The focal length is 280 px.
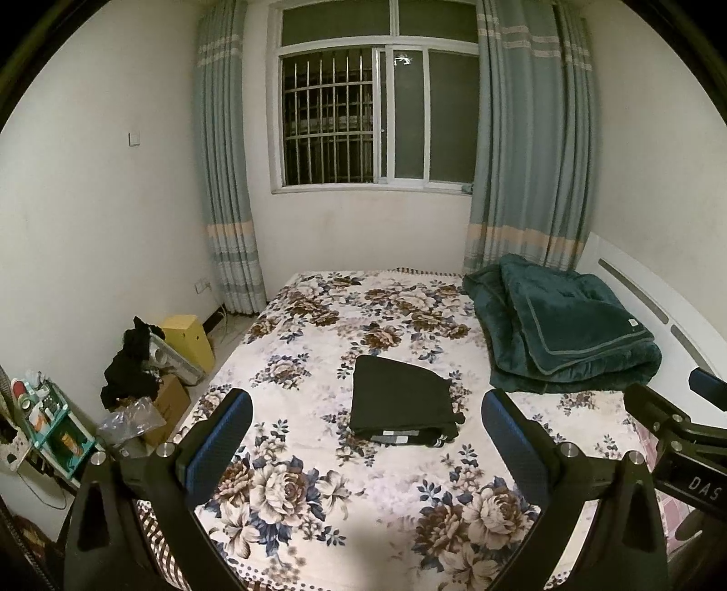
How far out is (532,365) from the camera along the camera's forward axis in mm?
774

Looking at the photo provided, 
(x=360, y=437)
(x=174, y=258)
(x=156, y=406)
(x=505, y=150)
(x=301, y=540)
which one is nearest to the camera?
(x=301, y=540)

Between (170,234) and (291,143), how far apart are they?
3.466ft

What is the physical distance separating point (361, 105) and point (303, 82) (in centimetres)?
48.4

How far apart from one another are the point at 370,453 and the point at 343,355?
16.24 inches

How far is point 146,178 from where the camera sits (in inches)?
45.24

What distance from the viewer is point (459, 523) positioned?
0.486 m

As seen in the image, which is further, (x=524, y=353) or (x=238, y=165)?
(x=238, y=165)

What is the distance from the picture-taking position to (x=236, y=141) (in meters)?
1.503

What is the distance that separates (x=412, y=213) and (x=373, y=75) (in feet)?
3.337

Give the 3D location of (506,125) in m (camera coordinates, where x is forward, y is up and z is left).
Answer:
(1.229, 1.062, -0.809)

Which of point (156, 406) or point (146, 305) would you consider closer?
point (156, 406)

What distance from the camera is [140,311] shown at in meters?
1.258

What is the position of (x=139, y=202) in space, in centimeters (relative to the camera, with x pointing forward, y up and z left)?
(115.3, 62.0, 133.9)

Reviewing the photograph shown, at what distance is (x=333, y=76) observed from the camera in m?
1.420

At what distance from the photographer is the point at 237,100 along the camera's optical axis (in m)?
1.400

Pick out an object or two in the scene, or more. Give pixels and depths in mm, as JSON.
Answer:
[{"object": "garment", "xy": [402, 403], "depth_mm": 717}, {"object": "green blanket", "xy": [564, 328], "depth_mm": 771}, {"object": "bed", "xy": [318, 491], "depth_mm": 569}]

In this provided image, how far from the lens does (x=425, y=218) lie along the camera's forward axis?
5.518 ft
